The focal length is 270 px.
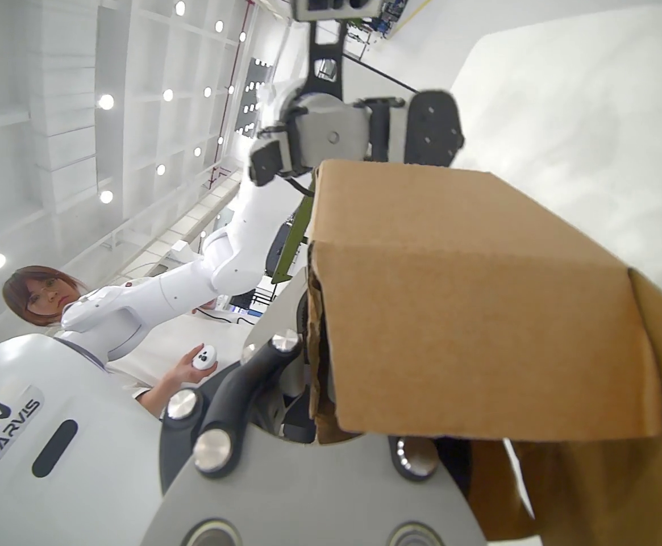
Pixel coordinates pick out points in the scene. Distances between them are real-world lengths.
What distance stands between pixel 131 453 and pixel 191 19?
253.51 inches

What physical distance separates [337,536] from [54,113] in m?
5.32

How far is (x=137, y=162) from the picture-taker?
15.034 ft

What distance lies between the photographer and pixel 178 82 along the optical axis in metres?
4.64

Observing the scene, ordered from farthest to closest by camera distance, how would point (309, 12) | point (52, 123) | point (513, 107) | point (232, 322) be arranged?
point (52, 123), point (232, 322), point (513, 107), point (309, 12)

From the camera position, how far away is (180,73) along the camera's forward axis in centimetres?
458.4

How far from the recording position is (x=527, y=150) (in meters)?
0.26

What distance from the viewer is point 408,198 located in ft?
0.26

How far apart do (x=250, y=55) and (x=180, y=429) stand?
24.527 feet

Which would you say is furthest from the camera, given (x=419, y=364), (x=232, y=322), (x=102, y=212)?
(x=102, y=212)

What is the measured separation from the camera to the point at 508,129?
0.968 ft

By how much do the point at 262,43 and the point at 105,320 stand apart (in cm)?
708.9

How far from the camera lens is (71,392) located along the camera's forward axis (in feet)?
1.12

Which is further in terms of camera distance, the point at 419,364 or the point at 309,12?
the point at 309,12

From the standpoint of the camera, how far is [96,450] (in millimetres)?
335

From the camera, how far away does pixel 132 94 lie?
390.7 centimetres

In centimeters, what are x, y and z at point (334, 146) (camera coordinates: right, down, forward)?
(0.2, -9.8, 20.2)

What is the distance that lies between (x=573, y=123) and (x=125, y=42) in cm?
547.8

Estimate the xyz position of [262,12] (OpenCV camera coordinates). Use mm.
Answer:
(-1429, -5439, 5050)

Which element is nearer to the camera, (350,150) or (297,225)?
(350,150)

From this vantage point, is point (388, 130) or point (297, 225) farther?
point (297, 225)

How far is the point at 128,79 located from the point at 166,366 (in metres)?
5.06

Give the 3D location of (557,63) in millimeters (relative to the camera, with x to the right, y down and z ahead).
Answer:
(233, -215, 244)
